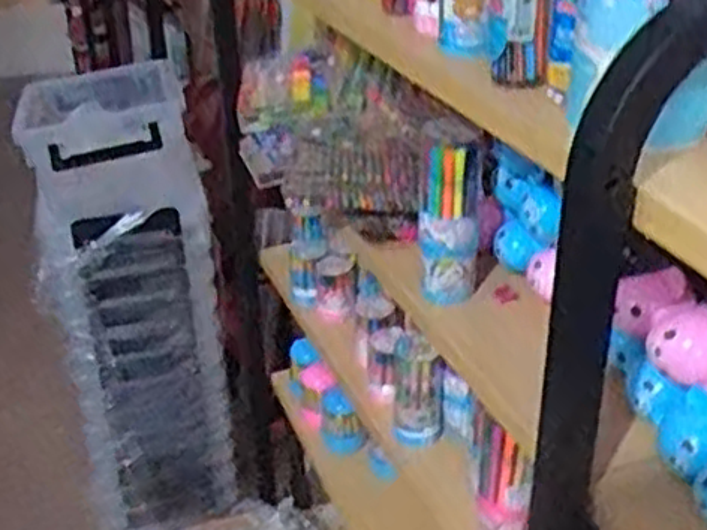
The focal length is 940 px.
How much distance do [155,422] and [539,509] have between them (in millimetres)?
892

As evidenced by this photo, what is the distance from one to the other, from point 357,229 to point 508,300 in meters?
0.18

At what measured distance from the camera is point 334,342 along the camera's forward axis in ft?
4.19

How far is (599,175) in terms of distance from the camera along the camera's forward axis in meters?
0.55

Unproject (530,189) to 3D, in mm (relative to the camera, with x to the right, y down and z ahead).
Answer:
(162, -69, 874)

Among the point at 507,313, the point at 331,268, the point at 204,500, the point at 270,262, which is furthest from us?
the point at 204,500

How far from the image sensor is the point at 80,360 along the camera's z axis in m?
1.40

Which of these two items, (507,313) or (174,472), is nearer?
(507,313)

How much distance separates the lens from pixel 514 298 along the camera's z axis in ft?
3.00

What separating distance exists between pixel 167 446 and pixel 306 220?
1.458 feet

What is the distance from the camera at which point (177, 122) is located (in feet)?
4.40

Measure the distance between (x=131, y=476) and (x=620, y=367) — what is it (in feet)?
3.20

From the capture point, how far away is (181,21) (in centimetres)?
229.5

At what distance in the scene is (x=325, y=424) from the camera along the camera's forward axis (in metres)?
1.34

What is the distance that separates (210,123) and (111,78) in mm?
569

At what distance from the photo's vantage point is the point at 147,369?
1428 millimetres

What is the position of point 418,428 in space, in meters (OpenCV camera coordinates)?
(0.072, 0.182, 1.050)

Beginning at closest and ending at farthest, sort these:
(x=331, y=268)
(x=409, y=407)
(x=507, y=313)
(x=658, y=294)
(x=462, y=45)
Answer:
(x=658, y=294) → (x=462, y=45) → (x=507, y=313) → (x=409, y=407) → (x=331, y=268)

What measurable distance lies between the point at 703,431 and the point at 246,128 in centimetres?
72.4

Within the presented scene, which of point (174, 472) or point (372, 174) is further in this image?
point (174, 472)

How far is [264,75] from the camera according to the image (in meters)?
1.32

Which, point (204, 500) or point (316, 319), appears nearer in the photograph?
point (316, 319)

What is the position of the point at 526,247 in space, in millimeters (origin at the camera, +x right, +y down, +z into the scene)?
(163, -16, 898)
